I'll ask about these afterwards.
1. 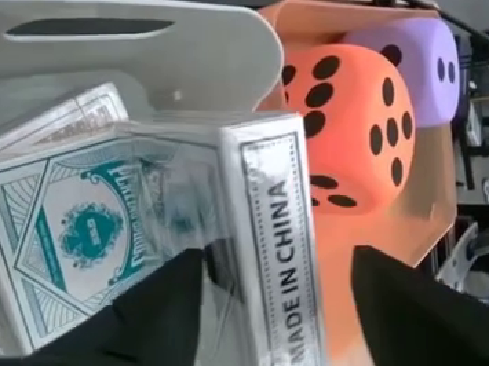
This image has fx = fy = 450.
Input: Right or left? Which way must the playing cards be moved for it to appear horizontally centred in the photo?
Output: right
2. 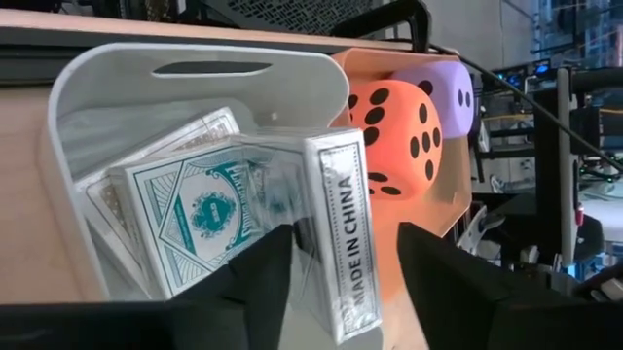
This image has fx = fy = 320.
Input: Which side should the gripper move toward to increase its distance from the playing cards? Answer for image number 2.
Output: right
